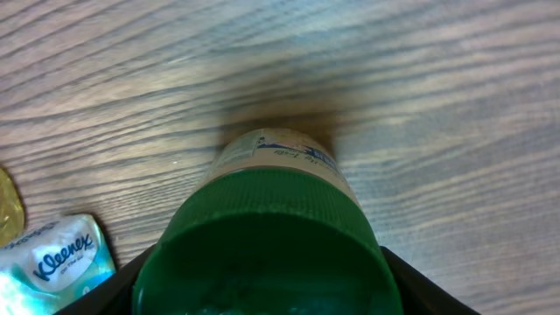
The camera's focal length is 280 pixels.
- Once the photo is flipped left to right, which side of the frame holds the teal wipes packet seen at (55,261), right or left?
- right
- To crop this photo so the green-lidded jar seen at (267,249) is cut out but the teal wipes packet seen at (55,261) stays in, which side should be trimmed: left or right?
- right
- If depth is the z coordinate along the optical axis, pointing away from the lens, is the depth of the green-lidded jar seen at (267,249) higher than that of the teal wipes packet seen at (55,261)?
- no
